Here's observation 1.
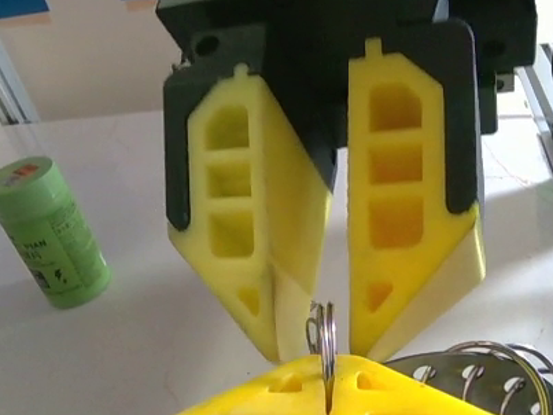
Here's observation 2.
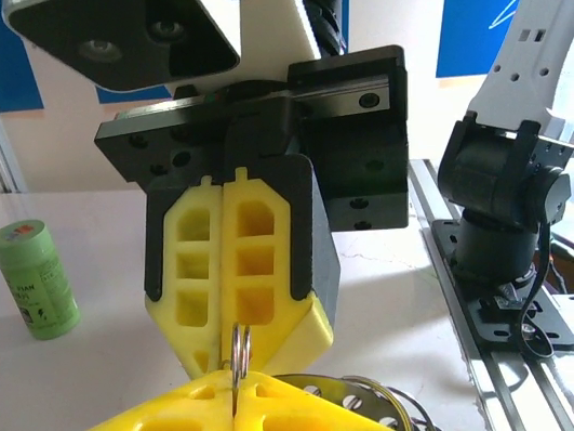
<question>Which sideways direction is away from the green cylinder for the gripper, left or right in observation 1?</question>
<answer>Right.</answer>
